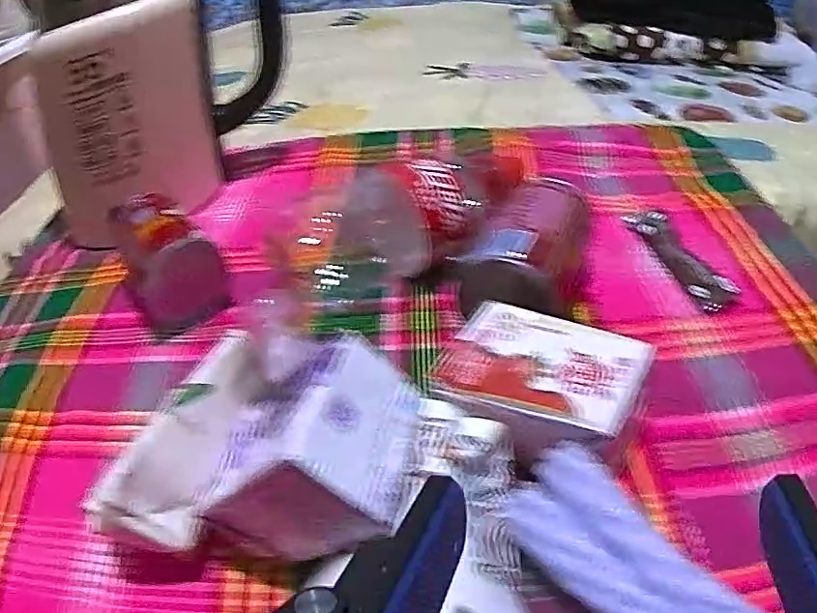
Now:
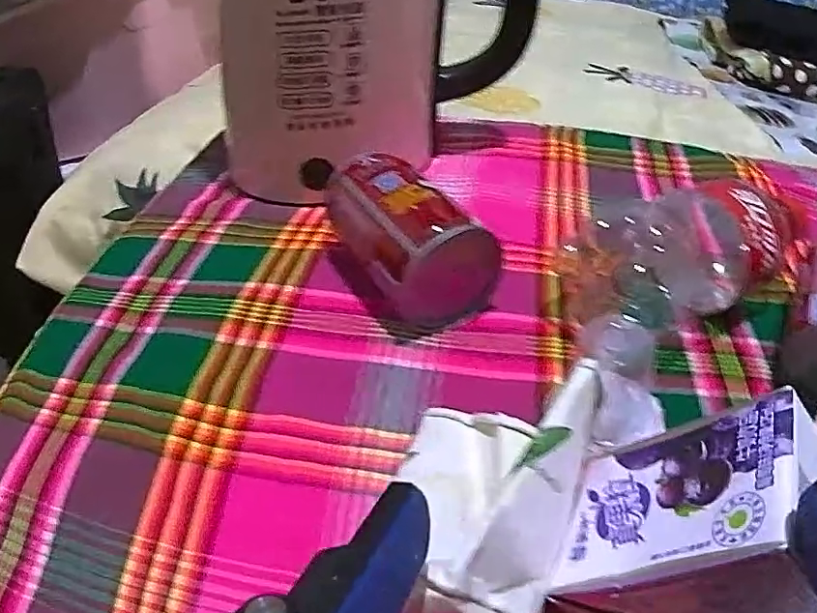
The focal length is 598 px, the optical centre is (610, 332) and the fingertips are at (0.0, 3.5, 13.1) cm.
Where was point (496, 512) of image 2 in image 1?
[142, 451]
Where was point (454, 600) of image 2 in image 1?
[123, 518]
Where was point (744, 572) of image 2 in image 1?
[283, 485]
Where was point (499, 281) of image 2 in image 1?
[232, 282]
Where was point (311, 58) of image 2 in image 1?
[97, 126]
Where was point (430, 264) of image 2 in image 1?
[164, 278]
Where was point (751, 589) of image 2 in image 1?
[303, 501]
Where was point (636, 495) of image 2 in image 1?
[247, 431]
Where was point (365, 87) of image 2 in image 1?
[143, 140]
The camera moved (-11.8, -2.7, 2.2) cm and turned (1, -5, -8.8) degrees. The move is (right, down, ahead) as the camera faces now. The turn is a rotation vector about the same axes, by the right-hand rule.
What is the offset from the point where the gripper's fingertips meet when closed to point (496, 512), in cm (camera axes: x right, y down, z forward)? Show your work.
Match in image 1: (142, 451)
Lens distortion: too large to triangulate
Estimated depth ≈ 13.9 cm
Right of the camera ≈ -2.8 cm
Down from the camera ≈ 4.4 cm
Offset = (right, down, depth) - fingertips = (-2.8, 4.4, 13.9) - (0.0, 3.5, 13.1) = (-2.8, 0.9, 0.8) cm
Between the fingers? maybe
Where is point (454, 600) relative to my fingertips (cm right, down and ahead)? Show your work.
Match in image 1: (123, 518)
Lens distortion: too large to triangulate
Estimated depth ≈ 12.6 cm
Right of the camera ≈ -3.6 cm
Down from the camera ≈ 6.3 cm
Offset = (right, down, depth) - fingertips = (-3.6, 6.3, 12.6) - (0.0, 3.5, 13.1) = (-3.6, 2.8, -0.5) cm
Between the fingers? no
